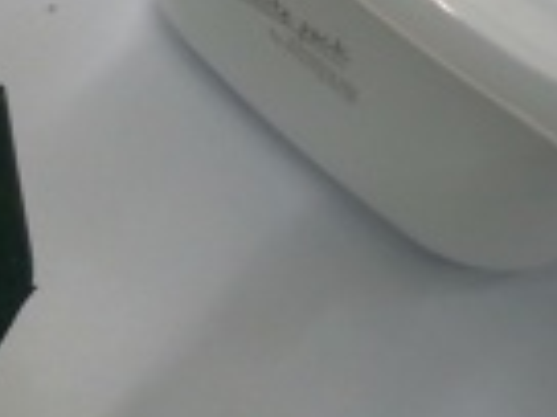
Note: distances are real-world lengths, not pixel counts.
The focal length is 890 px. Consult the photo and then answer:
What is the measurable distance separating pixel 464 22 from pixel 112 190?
0.252 ft

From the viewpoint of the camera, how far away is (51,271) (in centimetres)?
15.8

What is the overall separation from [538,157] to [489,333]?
1.70 inches

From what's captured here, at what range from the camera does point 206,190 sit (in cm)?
17.0

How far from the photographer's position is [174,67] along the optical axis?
0.600 ft

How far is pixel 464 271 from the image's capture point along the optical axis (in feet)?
0.555

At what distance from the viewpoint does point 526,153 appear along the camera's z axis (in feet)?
0.437

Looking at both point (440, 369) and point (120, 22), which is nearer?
point (440, 369)

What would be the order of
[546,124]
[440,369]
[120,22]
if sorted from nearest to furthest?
[546,124] → [440,369] → [120,22]

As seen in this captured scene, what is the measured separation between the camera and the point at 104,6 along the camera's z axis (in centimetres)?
18.8

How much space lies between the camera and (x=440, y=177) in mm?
152

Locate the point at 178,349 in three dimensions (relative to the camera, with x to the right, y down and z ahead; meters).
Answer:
(-0.017, 0.024, 0.154)

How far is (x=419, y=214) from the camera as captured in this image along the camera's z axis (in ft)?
0.533

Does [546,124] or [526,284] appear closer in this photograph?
[546,124]

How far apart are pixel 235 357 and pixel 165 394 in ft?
0.043

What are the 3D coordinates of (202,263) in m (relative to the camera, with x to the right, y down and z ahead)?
(-0.013, 0.010, 0.162)

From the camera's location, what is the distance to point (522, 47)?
0.117 meters

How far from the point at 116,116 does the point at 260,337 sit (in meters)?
0.053

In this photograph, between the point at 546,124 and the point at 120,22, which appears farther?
the point at 120,22

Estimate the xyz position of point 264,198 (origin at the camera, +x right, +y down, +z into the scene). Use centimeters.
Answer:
(-0.3, -0.2, 17.1)

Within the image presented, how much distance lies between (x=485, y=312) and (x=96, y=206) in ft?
0.244

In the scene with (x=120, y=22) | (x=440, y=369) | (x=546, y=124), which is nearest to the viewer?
(x=546, y=124)
